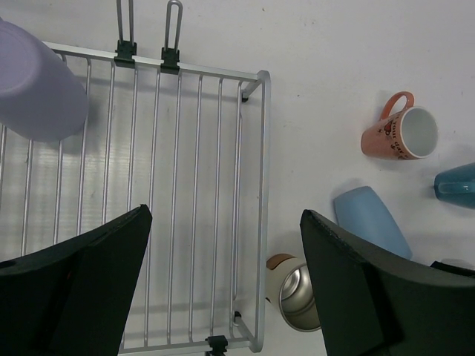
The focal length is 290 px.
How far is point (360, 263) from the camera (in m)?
0.080
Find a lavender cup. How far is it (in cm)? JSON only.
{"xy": [37, 84], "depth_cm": 20.1}
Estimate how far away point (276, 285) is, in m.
0.336
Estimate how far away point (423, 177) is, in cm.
48.5
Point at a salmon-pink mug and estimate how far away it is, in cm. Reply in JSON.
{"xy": [400, 133], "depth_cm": 36.5}
